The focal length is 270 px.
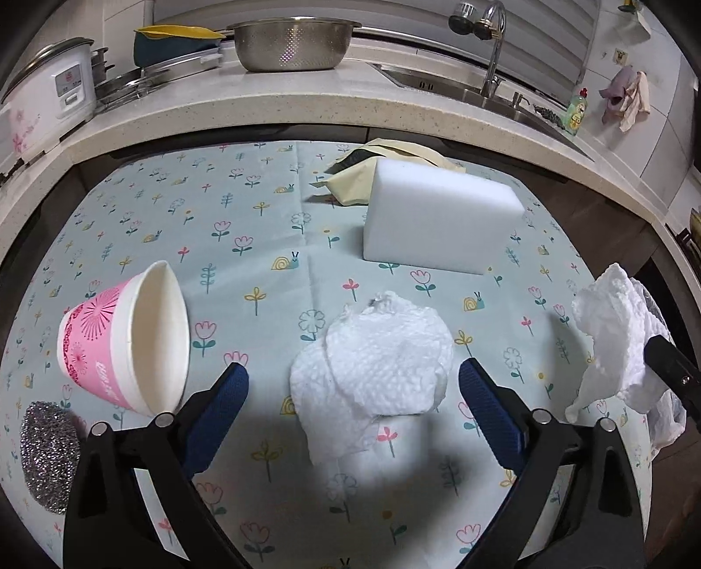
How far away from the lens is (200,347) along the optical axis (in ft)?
0.46

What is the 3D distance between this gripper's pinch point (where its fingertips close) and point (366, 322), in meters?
0.02

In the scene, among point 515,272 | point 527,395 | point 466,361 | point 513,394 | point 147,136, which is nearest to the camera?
point 513,394

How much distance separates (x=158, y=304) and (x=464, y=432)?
186 mm

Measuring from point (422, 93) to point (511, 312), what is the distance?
14.06 inches

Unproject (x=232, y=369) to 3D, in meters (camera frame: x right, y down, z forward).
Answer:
(-0.050, 0.035, 0.101)

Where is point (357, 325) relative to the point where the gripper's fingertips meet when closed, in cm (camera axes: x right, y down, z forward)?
(0.3, -1.4, 0.8)

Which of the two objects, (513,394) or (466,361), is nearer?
(513,394)

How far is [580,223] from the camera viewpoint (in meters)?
0.48

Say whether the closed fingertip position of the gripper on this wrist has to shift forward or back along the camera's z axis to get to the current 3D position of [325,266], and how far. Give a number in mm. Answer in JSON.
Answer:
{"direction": "forward", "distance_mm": 57}

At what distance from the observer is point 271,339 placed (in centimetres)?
15.0

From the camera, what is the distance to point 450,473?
110 millimetres

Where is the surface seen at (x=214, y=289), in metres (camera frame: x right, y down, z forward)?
(-0.093, 0.004, 0.166)

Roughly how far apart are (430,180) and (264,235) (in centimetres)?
12.9

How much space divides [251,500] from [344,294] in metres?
0.14

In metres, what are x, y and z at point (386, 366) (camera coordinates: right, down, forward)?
(0.016, 0.038, 0.121)

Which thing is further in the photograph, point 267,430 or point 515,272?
point 515,272

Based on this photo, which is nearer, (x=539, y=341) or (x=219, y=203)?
(x=539, y=341)

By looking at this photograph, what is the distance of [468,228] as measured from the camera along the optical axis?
0.16 metres

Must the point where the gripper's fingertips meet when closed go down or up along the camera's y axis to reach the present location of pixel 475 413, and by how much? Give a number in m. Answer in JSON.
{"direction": "down", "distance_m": 0.018}

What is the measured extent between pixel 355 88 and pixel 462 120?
153 mm

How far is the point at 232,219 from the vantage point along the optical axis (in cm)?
21.2

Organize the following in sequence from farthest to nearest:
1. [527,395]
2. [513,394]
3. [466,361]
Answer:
[527,395] → [466,361] → [513,394]

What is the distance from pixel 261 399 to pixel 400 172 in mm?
148

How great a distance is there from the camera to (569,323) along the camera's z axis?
179mm

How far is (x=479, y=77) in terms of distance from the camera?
655 millimetres

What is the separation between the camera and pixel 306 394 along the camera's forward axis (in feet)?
0.40
